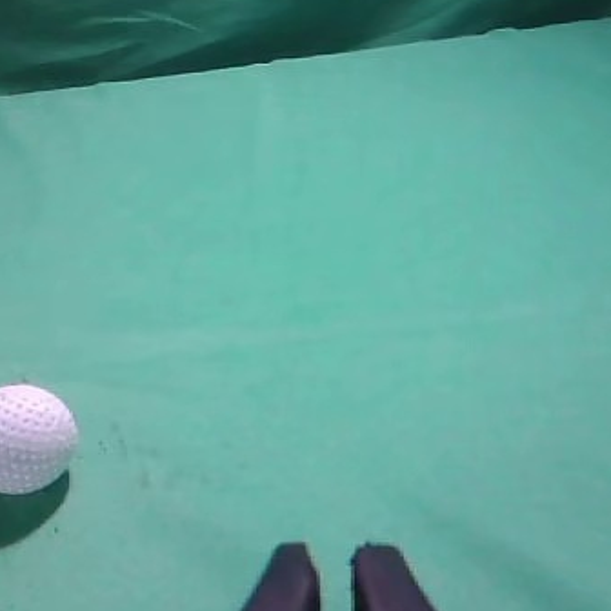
How far are the pincers' tips from the ball? Answer in cm. Number only.
Answer:
19.9
